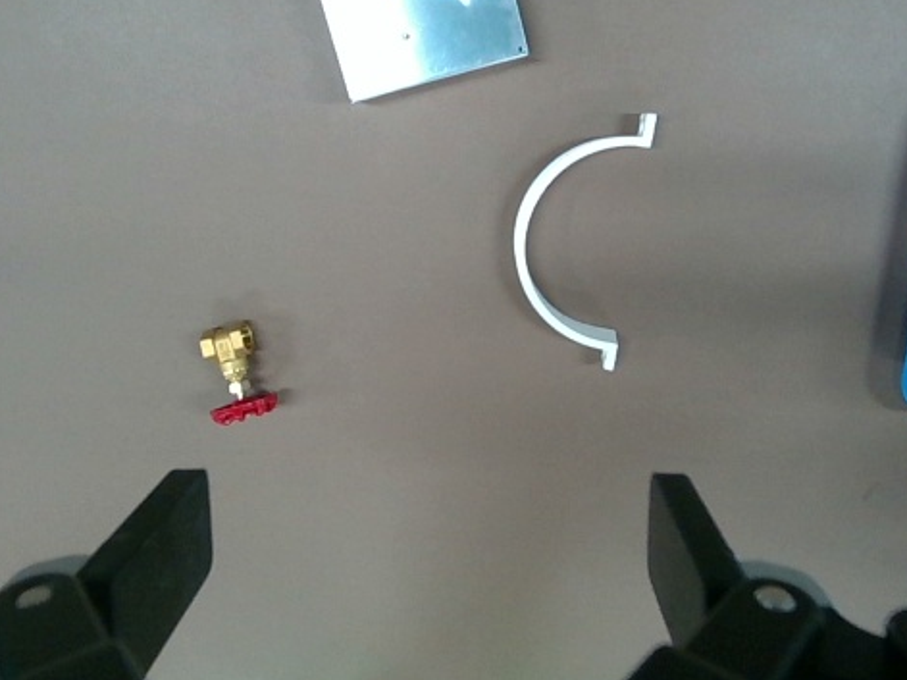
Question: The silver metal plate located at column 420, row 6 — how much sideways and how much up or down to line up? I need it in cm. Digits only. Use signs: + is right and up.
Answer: -3, +19

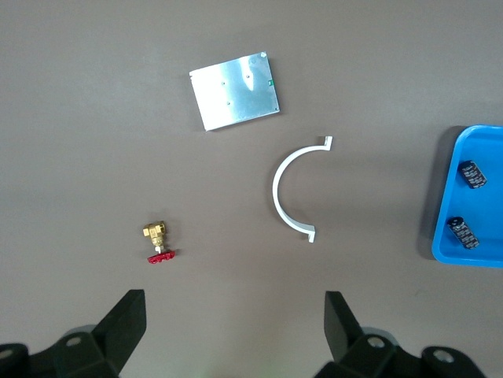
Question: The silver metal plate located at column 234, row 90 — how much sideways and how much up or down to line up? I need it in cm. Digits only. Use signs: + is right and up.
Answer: -2, +20

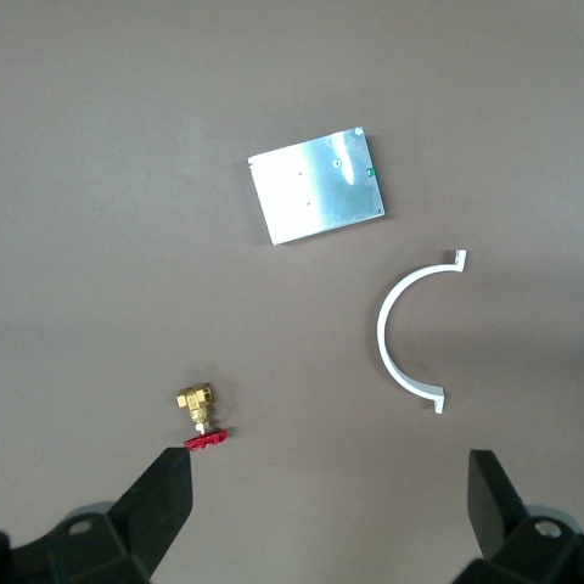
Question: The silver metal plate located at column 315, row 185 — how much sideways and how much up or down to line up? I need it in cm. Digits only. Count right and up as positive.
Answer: -4, +15

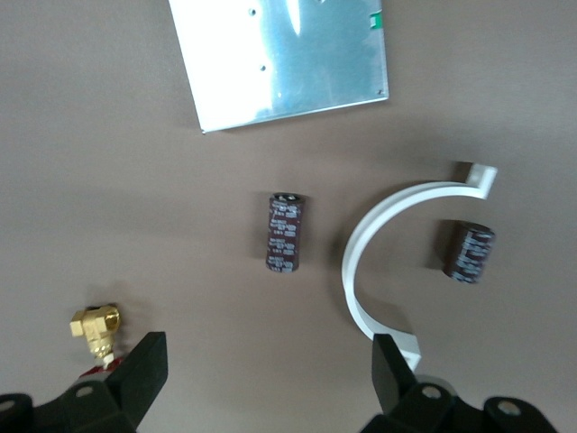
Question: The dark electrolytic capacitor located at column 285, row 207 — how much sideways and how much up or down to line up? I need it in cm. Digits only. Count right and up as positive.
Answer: +1, +6

